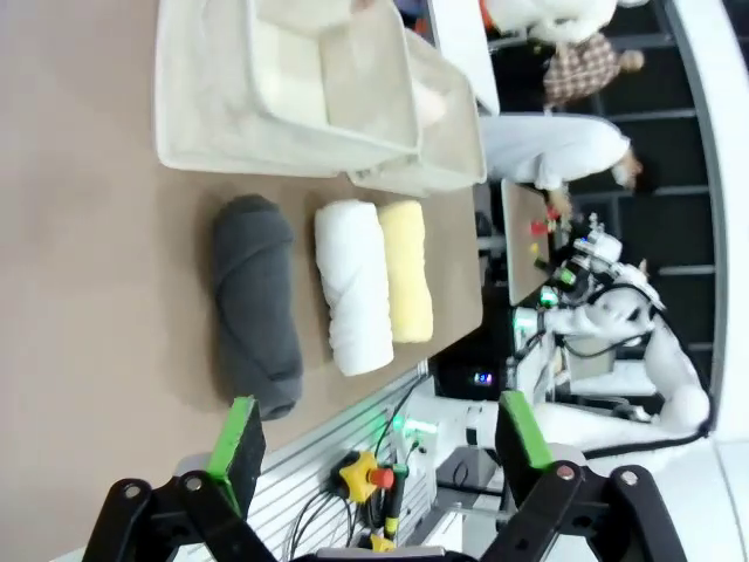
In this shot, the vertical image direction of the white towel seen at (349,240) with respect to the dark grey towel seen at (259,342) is up.
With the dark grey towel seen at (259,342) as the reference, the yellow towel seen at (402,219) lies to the right in the picture.
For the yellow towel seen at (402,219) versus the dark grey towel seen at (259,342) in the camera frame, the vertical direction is up.
